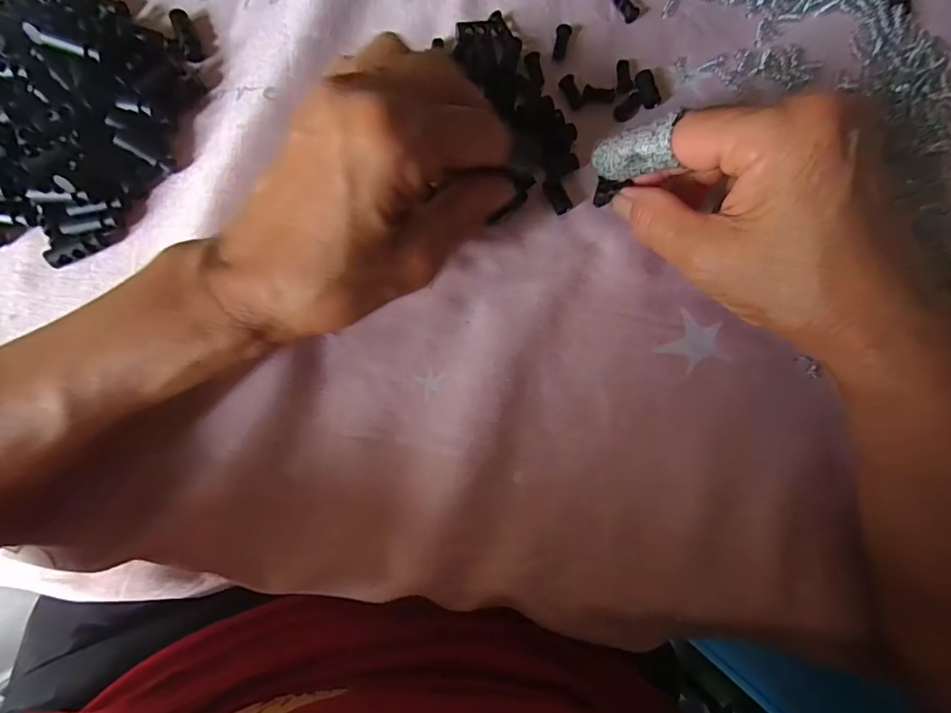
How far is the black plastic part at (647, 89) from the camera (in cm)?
24.9
